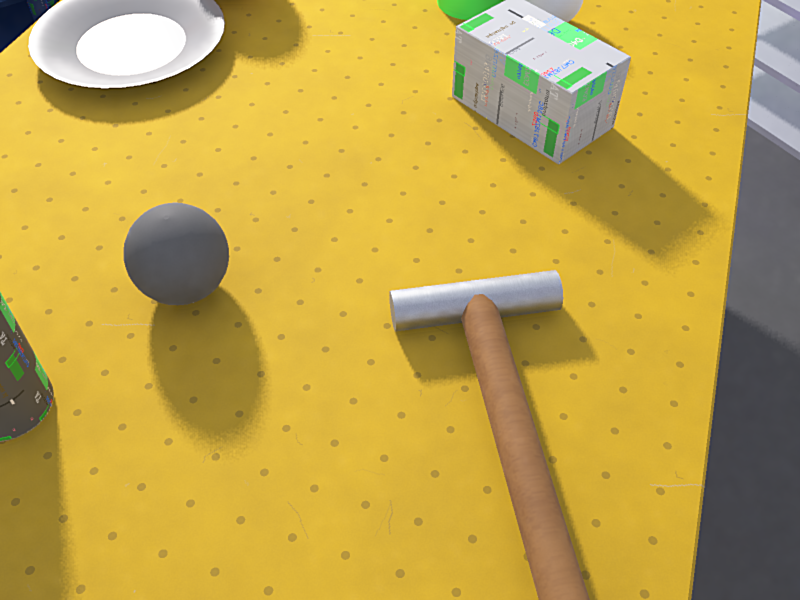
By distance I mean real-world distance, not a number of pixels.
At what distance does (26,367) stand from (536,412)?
29.7 centimetres

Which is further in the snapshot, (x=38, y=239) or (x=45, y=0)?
(x=45, y=0)

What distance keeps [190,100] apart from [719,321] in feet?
1.493

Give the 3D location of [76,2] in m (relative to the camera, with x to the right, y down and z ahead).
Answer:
(-0.300, -0.276, 0.774)

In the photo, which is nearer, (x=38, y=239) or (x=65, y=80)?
(x=38, y=239)

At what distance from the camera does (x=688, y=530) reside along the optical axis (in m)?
0.458

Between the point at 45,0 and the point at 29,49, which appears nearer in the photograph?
the point at 29,49

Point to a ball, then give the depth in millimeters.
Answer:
(176, 254), 512 millimeters

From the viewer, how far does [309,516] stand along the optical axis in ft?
1.518

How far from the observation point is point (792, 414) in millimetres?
1351

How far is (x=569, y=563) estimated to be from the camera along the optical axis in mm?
421

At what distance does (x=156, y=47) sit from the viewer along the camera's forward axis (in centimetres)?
74.8

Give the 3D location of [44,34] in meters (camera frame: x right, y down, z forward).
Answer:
(-0.316, -0.236, 0.741)

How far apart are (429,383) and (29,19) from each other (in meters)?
1.948

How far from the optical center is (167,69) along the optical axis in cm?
71.1

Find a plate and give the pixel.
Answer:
(124, 39)

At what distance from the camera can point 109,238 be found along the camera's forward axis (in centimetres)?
60.0

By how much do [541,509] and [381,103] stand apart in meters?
0.392

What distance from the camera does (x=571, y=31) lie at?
0.652 meters
